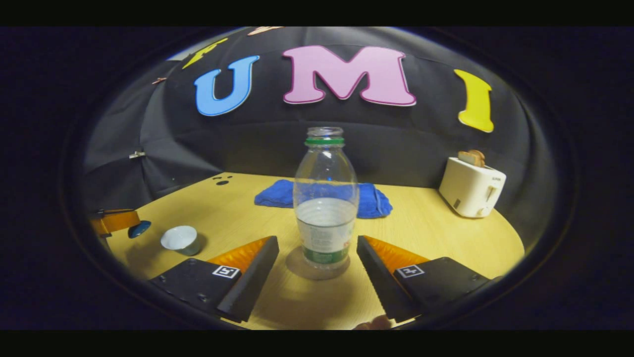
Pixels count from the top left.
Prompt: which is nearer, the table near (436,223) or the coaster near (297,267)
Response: The nearer one is the coaster.

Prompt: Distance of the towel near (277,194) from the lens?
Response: 373 mm or so.

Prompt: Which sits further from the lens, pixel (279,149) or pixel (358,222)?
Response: I'd go with pixel (279,149).

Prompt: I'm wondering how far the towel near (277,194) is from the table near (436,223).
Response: Roughly 407 mm in a straight line.

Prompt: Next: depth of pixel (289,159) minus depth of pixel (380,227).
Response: 227 mm more distance.

